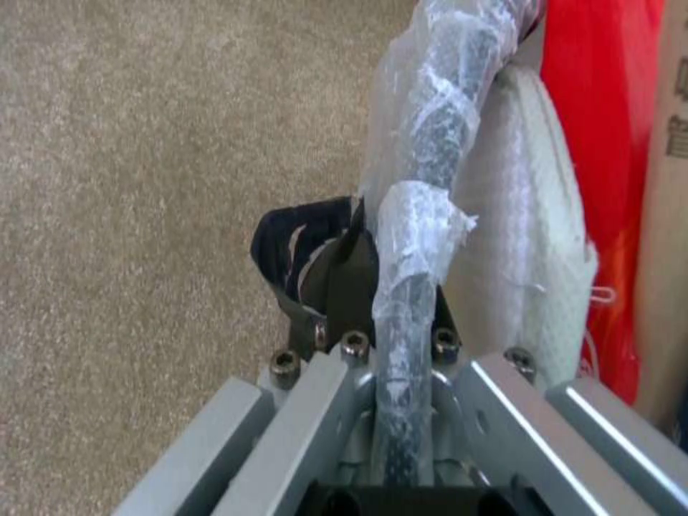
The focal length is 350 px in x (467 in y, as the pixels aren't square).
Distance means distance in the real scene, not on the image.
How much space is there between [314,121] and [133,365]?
0.270 m

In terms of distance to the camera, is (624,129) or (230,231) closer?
(624,129)

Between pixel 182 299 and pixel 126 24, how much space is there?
9.37 inches

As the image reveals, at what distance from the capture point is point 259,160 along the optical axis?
38.2cm

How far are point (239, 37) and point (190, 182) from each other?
6.18 inches

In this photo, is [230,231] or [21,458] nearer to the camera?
[21,458]

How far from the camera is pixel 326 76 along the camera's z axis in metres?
0.442

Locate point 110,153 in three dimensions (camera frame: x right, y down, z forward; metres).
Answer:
(-0.221, -0.077, 0.332)

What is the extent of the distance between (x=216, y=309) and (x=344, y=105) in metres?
0.245

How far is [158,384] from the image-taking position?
0.297 meters

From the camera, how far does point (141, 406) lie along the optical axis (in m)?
0.289

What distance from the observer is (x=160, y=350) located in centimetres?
30.5

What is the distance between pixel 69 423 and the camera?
0.270 metres

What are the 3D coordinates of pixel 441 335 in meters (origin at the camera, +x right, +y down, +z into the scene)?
(0.031, 0.017, 0.107)

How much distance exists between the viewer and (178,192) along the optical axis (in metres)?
0.344

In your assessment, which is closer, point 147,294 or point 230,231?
point 147,294

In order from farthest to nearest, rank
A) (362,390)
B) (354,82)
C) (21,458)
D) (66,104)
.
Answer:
(354,82) → (66,104) → (21,458) → (362,390)

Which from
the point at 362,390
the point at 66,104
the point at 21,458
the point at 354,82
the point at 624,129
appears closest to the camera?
the point at 362,390

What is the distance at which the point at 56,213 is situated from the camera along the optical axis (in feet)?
0.998

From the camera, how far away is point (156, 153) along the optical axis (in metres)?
0.347

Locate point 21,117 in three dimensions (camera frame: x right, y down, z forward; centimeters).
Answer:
(-29.0, -9.8, 31.5)

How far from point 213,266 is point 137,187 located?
0.091 meters

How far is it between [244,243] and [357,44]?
269 millimetres
